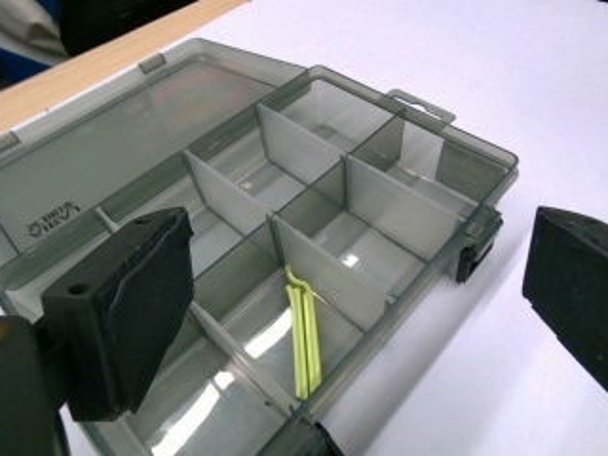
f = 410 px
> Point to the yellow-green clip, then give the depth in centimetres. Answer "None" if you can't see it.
304,333, 18.1 centimetres
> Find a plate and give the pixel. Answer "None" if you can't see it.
None
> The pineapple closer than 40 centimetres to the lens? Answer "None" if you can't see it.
None
